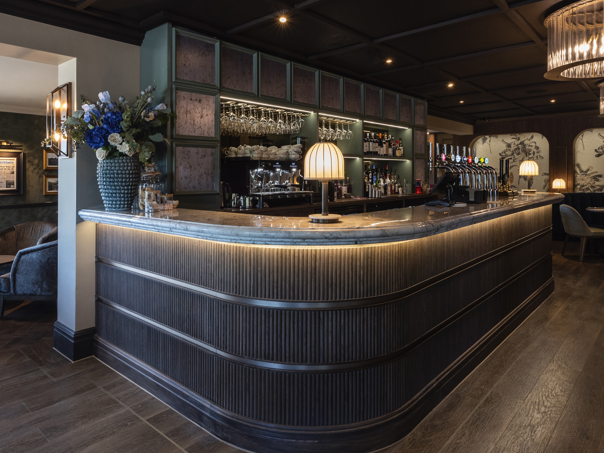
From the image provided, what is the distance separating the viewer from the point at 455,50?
4.58 meters

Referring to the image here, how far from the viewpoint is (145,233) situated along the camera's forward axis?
295cm

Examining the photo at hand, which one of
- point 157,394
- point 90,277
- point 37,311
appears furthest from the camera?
point 37,311

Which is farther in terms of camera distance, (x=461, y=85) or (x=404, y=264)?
(x=461, y=85)

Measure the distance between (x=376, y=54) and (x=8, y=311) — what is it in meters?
4.86

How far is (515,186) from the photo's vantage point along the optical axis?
1063 centimetres

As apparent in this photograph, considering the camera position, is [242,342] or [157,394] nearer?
[242,342]

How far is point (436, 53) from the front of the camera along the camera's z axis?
4.67 metres

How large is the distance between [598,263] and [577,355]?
4.80 metres

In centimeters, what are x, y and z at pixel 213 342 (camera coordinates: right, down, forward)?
(-49, 64, 251)

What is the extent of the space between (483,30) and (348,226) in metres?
2.82

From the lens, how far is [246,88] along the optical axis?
414 cm

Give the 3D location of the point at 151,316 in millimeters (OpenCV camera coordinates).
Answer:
(-991, 593, 2962)

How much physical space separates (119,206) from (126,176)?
0.23 m

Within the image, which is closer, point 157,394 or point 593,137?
point 157,394

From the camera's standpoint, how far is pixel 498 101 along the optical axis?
7.78 m

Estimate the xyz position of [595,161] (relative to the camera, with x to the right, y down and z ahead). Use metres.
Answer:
(5.99, -1.33, 9.28)

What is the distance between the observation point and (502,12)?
3.50m

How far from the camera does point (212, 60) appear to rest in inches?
151

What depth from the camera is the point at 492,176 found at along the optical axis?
196 inches

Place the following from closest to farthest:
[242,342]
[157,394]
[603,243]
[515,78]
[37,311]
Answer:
[242,342], [157,394], [37,311], [515,78], [603,243]

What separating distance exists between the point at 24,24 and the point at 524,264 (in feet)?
15.5

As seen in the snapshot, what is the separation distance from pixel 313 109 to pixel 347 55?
66cm
